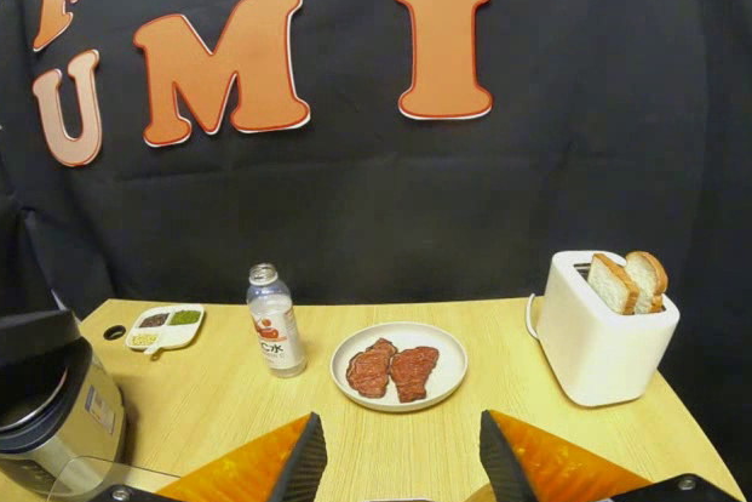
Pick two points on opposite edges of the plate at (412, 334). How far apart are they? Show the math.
True size ≈ 19.0 cm
Edges: (329, 366), (466, 366)
Apparent size = 466 − 329 = 137 px
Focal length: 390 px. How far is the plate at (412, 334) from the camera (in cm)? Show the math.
Depth = focal length × true size ÷ apparent size = 390 × 19.0 ÷ 137 = 54.1 cm
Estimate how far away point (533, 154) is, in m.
0.61
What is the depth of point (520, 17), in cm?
51.1
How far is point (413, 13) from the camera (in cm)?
51.7
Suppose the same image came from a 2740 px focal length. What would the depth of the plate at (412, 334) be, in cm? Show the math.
Depth = focal length × true size ÷ apparent size = 2740 × 19.0 ÷ 137 = 380.0 cm
